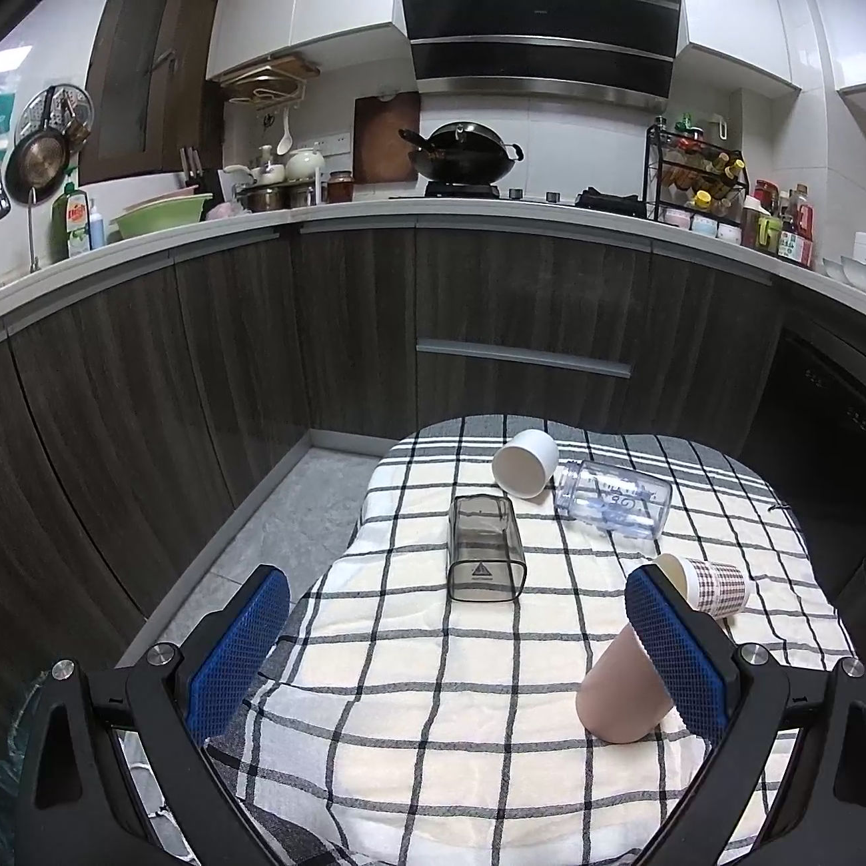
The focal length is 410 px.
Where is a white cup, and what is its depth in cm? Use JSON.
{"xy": [522, 467], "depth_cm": 45.5}
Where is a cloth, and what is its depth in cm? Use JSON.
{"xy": [408, 723], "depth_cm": 24.9}
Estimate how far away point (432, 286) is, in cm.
99.8
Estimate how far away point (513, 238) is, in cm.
88.4
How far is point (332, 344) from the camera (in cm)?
114.9
